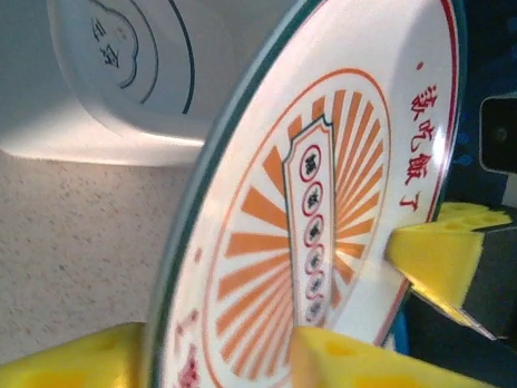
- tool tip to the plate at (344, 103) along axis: 0.061 m
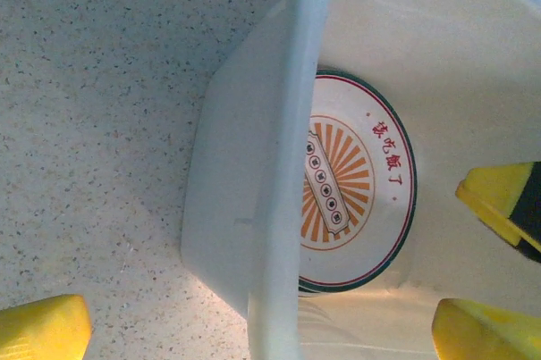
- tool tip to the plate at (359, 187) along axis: 0.211 m
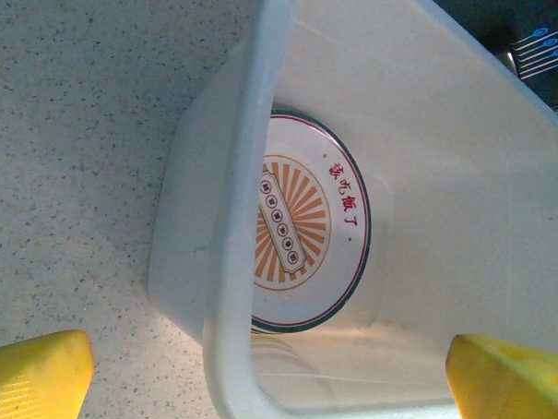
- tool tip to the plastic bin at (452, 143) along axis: 0.268 m
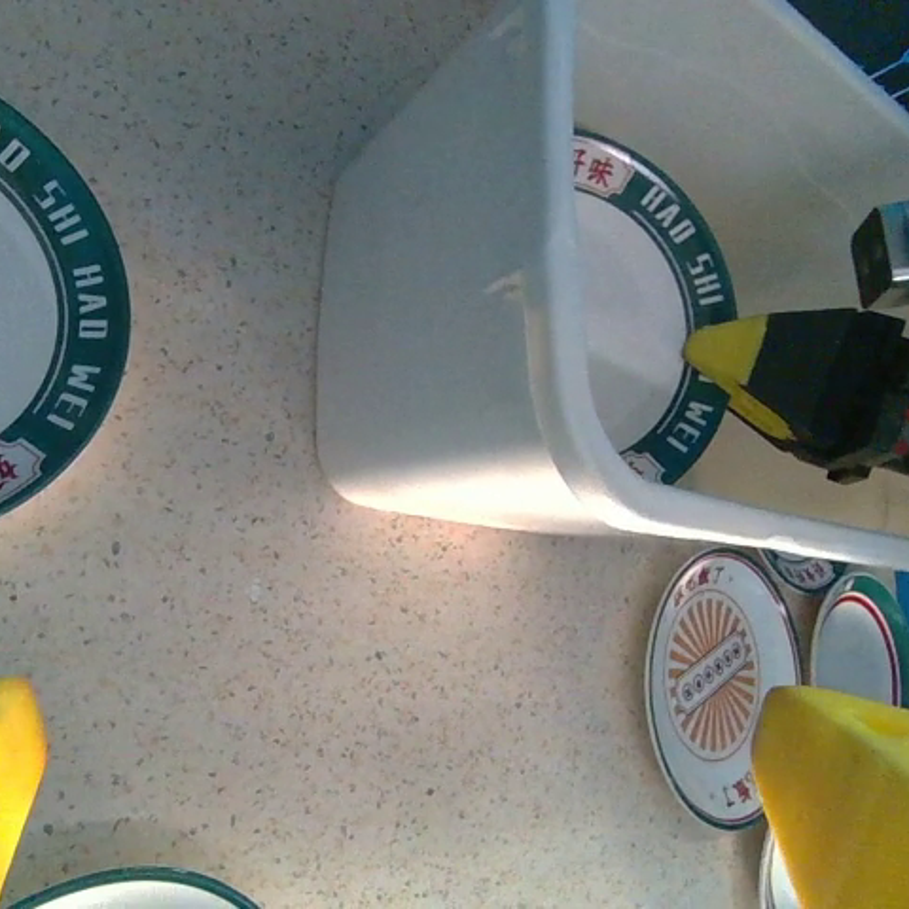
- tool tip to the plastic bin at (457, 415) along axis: 0.160 m
